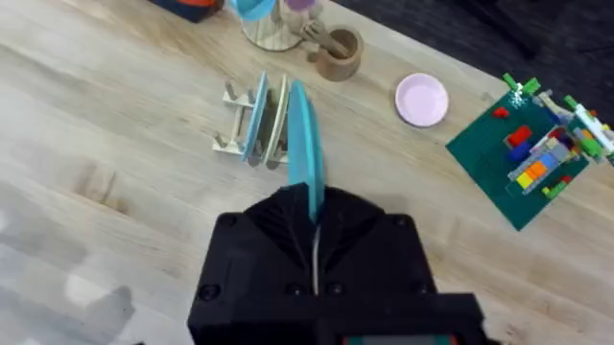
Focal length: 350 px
Please work out how wide the pink plate is. (Unit: inches) No need to be exact.
around 3 inches
I want to know how far the tan cup is from the camera. (Unit: inches) No need to be exact.
around 19 inches
need distance the pink plate @ column 422, row 100 to the dish rack @ column 231, row 144
(Unit: inches) No need to be exact.
around 11 inches
